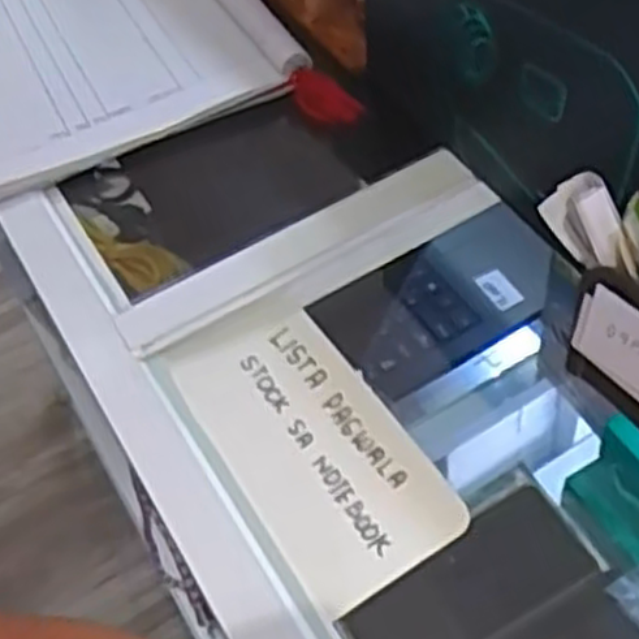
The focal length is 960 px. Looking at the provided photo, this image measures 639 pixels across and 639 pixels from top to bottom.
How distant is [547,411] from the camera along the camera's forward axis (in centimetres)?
88.7

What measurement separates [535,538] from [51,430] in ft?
3.266

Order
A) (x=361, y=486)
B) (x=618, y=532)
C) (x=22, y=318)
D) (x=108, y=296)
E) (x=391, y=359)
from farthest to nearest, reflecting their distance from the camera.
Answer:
(x=22, y=318) > (x=391, y=359) > (x=618, y=532) > (x=108, y=296) > (x=361, y=486)

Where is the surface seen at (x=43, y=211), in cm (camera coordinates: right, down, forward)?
(-15.7, -6.2, 55.2)

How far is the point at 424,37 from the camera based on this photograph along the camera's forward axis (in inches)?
20.66

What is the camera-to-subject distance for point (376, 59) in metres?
0.590

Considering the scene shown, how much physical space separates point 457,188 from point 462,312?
0.260 meters

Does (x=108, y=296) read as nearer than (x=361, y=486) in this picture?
No

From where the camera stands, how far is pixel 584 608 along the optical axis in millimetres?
637

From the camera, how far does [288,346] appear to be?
49.9cm

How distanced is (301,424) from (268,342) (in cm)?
5.1

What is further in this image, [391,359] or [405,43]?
[391,359]

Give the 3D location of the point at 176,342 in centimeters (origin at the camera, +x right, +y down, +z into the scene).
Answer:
(-7.2, 1.1, 49.2)

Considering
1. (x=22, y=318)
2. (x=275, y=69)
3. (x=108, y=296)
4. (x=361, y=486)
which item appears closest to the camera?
(x=361, y=486)

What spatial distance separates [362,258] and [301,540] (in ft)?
0.551

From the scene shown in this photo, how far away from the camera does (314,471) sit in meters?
0.453

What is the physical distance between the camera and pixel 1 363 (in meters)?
1.770

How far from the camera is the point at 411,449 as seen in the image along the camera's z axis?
1.478 feet

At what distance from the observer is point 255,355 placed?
1.623 ft

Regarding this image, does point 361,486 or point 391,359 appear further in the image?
point 391,359

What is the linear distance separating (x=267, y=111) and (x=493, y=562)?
0.566m

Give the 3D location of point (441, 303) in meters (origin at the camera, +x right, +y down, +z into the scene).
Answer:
(0.101, -0.014, 0.793)

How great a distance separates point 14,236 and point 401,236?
0.218 meters
